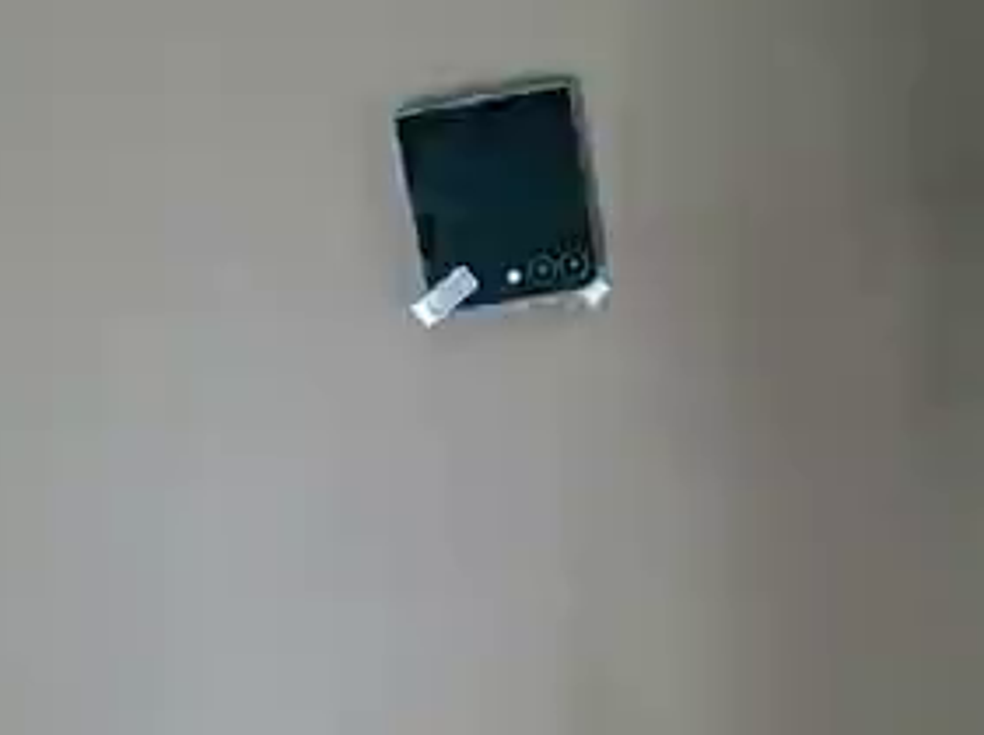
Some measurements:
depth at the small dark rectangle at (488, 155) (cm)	55
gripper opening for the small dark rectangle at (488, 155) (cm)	7
